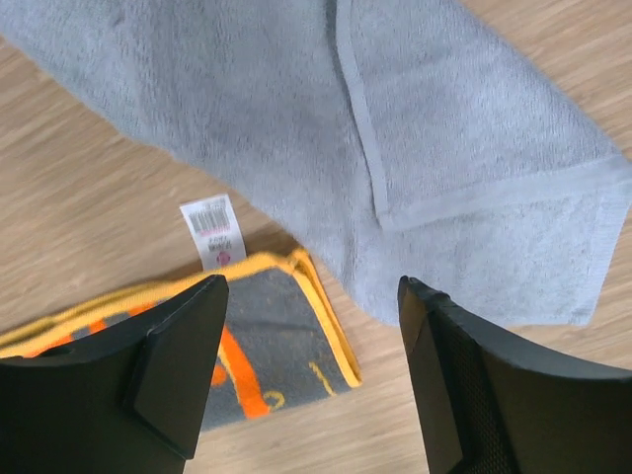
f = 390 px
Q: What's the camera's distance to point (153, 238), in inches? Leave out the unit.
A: 9.4
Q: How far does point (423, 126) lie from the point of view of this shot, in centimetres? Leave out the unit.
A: 19.4
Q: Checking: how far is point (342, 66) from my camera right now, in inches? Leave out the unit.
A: 6.9
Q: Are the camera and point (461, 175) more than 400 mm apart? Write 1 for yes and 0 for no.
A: 0
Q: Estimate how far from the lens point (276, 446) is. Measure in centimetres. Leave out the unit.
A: 31.5
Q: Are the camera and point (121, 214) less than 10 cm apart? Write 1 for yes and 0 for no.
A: 0
